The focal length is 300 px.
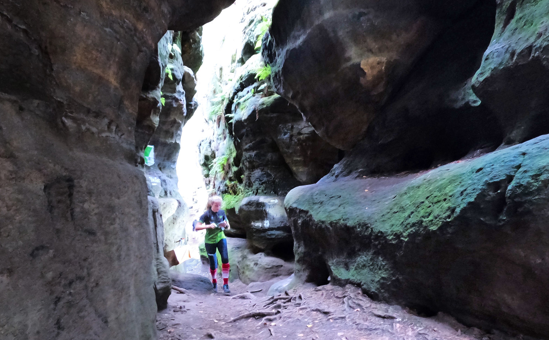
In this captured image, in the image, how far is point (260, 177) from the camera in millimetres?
13024

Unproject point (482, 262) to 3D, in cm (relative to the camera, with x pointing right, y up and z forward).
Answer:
(249, -114, 370)

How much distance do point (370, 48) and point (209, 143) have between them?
14566 millimetres

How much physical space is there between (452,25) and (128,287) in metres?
7.58

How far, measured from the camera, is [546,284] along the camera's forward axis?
319 cm

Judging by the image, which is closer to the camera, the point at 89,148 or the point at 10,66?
the point at 10,66

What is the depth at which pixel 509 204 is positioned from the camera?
3.44 metres

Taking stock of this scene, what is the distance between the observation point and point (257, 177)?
1309cm

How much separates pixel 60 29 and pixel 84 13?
305 millimetres

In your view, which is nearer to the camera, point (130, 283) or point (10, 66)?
point (10, 66)

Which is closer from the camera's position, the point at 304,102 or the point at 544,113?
the point at 544,113

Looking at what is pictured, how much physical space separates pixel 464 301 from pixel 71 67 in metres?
5.11

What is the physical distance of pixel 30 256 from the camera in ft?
5.82

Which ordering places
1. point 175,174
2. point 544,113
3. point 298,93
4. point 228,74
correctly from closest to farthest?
point 544,113, point 298,93, point 175,174, point 228,74

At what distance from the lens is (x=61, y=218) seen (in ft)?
6.81

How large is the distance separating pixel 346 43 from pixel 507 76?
305cm

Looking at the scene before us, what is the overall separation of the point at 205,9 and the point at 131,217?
350 cm

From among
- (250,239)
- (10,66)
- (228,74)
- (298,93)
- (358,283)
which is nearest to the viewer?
(10,66)

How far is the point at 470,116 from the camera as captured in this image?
586 centimetres

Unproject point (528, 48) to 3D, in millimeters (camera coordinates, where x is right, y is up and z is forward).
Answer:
(3211, 1519, 4160)

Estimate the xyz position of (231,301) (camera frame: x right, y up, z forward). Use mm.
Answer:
(-1042, -3094, 6686)

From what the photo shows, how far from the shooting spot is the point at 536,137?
13.3ft

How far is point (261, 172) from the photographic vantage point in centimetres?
1297
